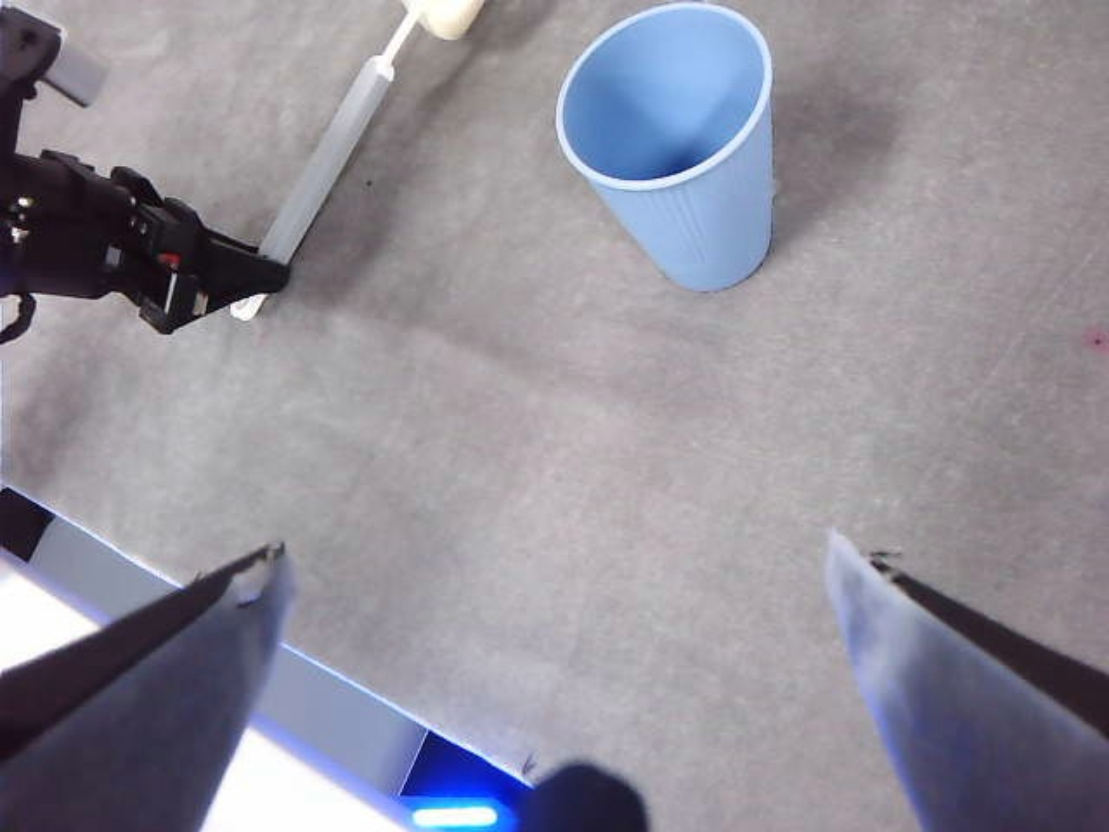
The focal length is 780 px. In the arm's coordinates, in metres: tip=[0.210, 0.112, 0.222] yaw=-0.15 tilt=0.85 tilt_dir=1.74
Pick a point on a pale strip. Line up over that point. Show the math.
Pale strip: pixel (330, 160)
Where the gripper would land: (735, 684)
Error right in the picture: about -0.227 m
Error up in the picture: about 0.317 m
Picture right, in the arm's axes = (cos(yaw), sin(yaw)) = (cos(-0.15), sin(-0.15)) = (0.989, -0.149)
Picture up, in the arm's axes = (-sin(yaw), cos(yaw)) = (0.149, 0.989)
Move = error right * picture right + error up * picture up = -0.227 * (0.989, -0.149) + 0.317 * (0.149, 0.989) = (-0.177, 0.347) m
New position = tip + move = (0.210, 0.112) + (-0.177, 0.347) = (0.033, 0.459) m
Length of the move = sqrt((-0.177)^2 + 0.347^2) = 0.390 m
Lined up to begin with (within 0.02 m)? 0.390 >= 0.02, so no
